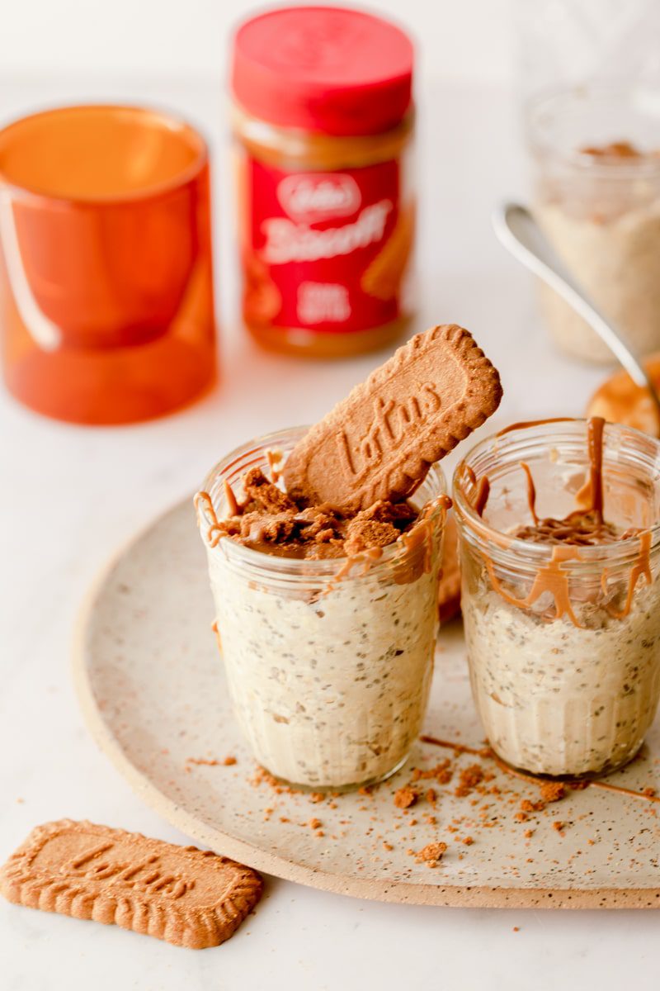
What depth would a depth sensor at the camera report for the point at (601, 235)?
=> 72.2 centimeters
What depth would a depth sensor at the camera report for the lotus biscoff cookie @ (397, 423)?
=> 54.3 centimeters
What depth would a depth sensor at the camera report for the glass jar of overnight oats @ (325, 636)?
=> 53.7 centimeters
What depth would a depth sensor at the camera report for the point at (134, 220)?
=> 70.2 centimeters
What depth would a depth sensor at the camera report for the point at (612, 690)?
=> 55.2 centimeters
